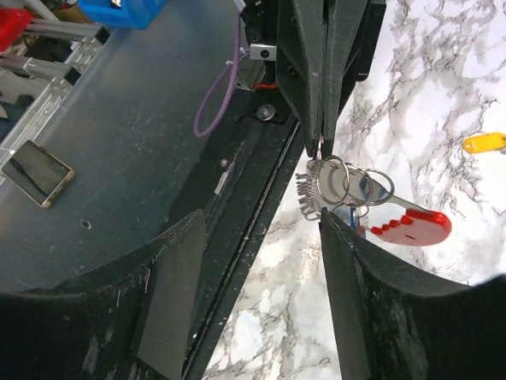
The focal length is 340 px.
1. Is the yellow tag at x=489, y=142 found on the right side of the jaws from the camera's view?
yes
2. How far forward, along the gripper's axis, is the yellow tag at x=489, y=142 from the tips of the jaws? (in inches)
The yellow tag at x=489, y=142 is 8.3 inches ahead.
